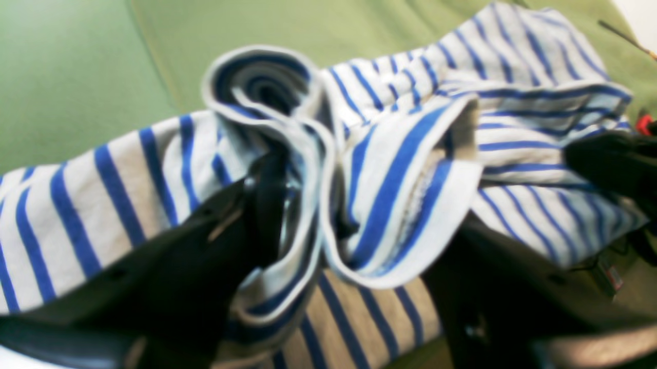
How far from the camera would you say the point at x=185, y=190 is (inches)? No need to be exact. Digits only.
6
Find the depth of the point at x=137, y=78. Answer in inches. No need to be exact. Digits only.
8
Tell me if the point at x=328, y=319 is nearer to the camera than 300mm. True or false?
True
